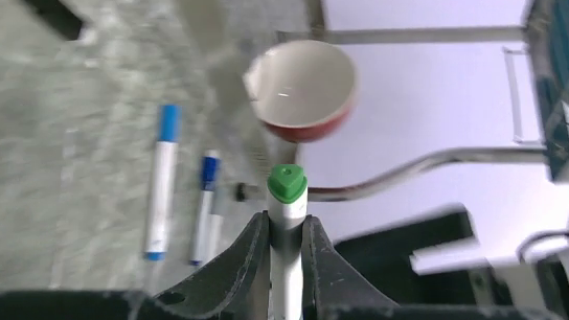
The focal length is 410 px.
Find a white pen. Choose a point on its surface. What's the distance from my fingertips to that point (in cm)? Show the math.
Where the fingertips would meet: at (289, 223), depth ≈ 14.9 cm
White pen: at (210, 159), depth ≈ 39.7 cm
Forward = object depth - fingertip depth = 39.7 - 14.9 = 24.8 cm
Right of the fingertips ≈ -8.6 cm
Down from the fingertips ≈ -3.3 cm
Total distance = sqrt(forward^2 + right^2 + down^2) = sqrt(24.8^2 + (-8.6)^2 + (-3.3)^2) = 26.5 cm
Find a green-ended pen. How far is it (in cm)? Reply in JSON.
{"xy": [288, 182], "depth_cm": 13.0}
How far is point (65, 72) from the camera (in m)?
0.23
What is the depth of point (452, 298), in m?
0.24
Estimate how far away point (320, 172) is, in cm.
85.9
